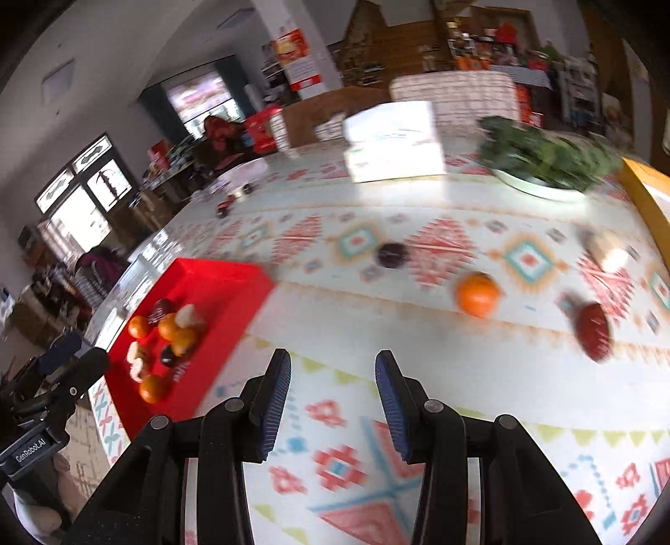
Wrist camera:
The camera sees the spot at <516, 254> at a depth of 19cm.
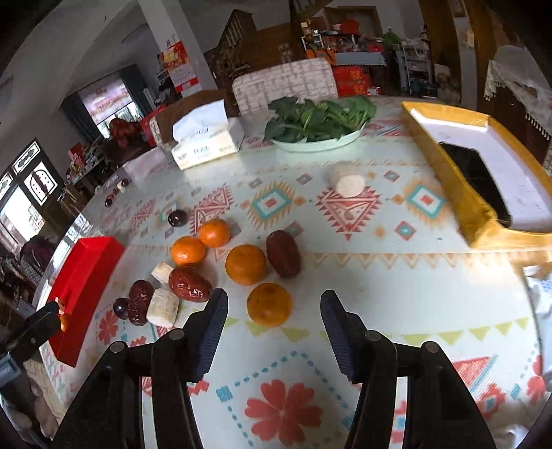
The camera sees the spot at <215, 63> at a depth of 235cm.
